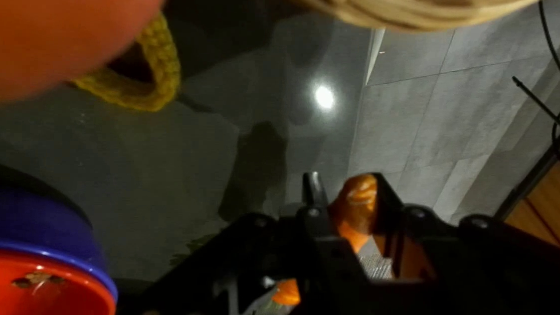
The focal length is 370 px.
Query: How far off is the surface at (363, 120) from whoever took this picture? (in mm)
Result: ~1599mm
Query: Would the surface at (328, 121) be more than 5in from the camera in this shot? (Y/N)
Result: Y
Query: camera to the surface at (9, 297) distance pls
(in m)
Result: ~0.218m
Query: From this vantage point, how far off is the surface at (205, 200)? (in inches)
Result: ~9.3in
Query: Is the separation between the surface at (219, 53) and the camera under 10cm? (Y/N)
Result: N
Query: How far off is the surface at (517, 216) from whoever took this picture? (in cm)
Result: ~252.6cm
